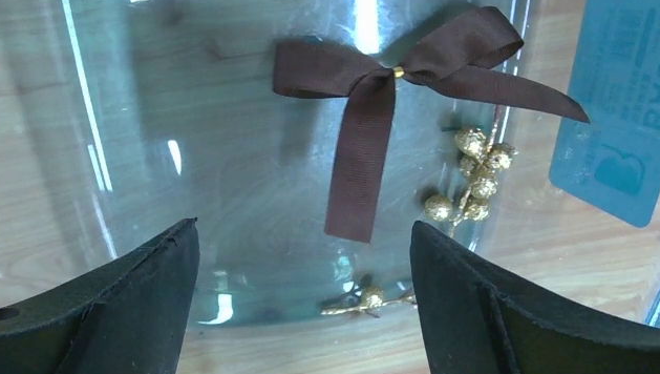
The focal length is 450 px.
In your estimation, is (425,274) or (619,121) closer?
(425,274)

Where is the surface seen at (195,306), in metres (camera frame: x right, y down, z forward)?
(-0.070, 0.062, 0.234)

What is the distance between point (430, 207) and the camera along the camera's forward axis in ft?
0.749

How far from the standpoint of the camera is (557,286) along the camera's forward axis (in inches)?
11.47

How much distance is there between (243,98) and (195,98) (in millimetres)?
20

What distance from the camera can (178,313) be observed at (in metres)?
0.124

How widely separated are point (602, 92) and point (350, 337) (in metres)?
0.181

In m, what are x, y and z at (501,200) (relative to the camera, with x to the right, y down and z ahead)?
(0.092, 0.007, 0.249)

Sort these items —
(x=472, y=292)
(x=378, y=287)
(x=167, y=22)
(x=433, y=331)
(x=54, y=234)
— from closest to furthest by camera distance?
(x=472, y=292)
(x=433, y=331)
(x=167, y=22)
(x=54, y=234)
(x=378, y=287)

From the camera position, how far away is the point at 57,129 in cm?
17.8

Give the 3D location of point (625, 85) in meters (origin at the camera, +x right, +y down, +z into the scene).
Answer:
(0.110, -0.038, 0.172)

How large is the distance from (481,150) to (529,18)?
62 mm

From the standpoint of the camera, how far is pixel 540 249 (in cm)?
27.3

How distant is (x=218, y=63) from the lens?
0.595ft

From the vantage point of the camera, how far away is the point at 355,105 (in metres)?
0.174

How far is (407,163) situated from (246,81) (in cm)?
8.8

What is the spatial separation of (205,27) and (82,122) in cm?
6.4

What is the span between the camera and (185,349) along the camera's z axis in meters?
0.245

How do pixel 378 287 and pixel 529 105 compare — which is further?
pixel 378 287

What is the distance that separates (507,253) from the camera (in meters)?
0.268

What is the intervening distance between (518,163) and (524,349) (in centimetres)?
18.2

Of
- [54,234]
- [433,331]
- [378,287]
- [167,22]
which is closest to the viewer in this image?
[433,331]

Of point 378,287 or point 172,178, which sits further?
point 378,287
